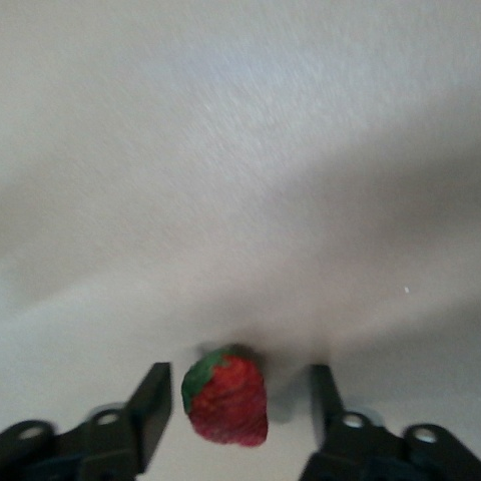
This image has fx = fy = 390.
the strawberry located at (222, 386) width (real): 1.3 in
